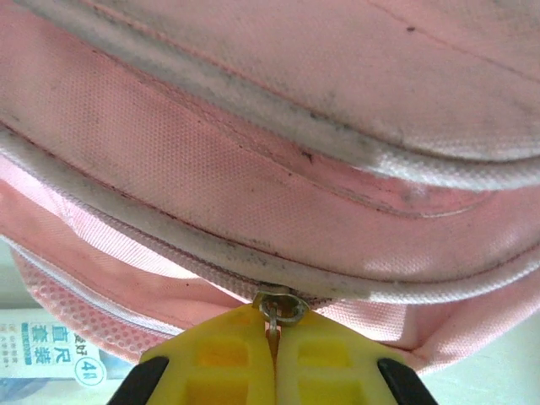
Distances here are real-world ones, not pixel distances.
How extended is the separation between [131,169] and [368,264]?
6.2cm

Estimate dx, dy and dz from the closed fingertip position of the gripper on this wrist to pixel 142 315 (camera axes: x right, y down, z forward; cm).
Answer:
(-4.6, 0.7, 2.3)

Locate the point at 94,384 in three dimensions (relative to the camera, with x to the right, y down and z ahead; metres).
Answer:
(-0.119, 0.125, 0.225)

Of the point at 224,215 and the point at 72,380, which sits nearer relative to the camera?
the point at 224,215

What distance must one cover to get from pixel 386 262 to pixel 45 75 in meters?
0.10

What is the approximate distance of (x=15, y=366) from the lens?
233mm

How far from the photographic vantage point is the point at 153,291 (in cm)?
11.8

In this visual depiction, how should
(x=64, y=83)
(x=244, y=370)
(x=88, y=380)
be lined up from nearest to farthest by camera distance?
(x=244, y=370) < (x=64, y=83) < (x=88, y=380)

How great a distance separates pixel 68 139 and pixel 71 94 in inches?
0.45

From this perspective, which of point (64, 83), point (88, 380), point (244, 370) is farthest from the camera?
point (88, 380)

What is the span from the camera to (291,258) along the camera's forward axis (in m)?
0.08

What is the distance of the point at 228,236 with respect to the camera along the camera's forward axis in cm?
8.0

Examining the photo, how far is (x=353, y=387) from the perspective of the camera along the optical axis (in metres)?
0.06

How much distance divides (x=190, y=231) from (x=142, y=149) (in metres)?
0.02

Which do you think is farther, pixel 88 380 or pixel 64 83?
pixel 88 380

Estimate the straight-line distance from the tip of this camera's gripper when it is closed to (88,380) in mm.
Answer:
203

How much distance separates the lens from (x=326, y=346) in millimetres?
71

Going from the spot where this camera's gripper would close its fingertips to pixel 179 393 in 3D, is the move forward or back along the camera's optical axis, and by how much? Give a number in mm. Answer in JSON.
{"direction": "back", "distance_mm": 38}

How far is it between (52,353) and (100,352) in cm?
3.6

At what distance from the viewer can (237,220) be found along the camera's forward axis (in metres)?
0.08

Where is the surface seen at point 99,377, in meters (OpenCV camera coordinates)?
(-0.115, 0.120, 0.224)

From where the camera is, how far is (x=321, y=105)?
0.240ft

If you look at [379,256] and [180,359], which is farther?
[379,256]

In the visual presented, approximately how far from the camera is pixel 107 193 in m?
0.08

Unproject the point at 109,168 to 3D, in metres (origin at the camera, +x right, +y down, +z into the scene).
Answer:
(-0.038, -0.008, 0.079)

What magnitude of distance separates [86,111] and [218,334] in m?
0.06

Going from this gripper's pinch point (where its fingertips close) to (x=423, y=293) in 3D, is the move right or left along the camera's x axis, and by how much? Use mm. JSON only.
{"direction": "right", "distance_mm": 38}
